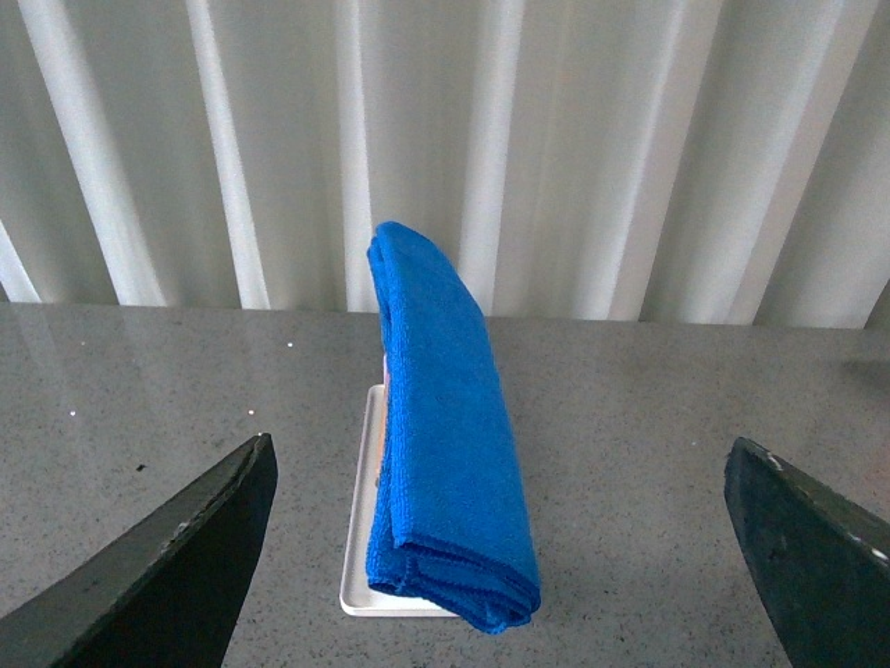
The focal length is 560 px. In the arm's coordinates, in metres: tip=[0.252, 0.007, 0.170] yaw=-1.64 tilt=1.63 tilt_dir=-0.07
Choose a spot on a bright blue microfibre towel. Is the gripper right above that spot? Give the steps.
Bright blue microfibre towel: pixel (449, 543)
Where the gripper would land: below the image
Error right in the image ≈ -0.002 m
Error up in the image ≈ 0.115 m
Image right, in the arm's axes = (cos(yaw), sin(yaw)) = (cos(-1.64), sin(-1.64)) = (-0.069, -0.998)
Image up, in the arm's axes = (-sin(yaw), cos(yaw)) = (0.998, -0.069)
Move = error right · image right + error up · image up = -0.002 · (-0.069, -0.998) + 0.115 · (0.998, -0.069) = (0.115, -0.006) m
Target = tip + move = (0.252, 0.007) + (0.115, -0.006) = (0.367, 0.001) m
Distance to move = √(0.115² + (-0.006)²) = 0.115 m
Lined up (within 0.02 m)? 0.115 ≥ 0.02, so no
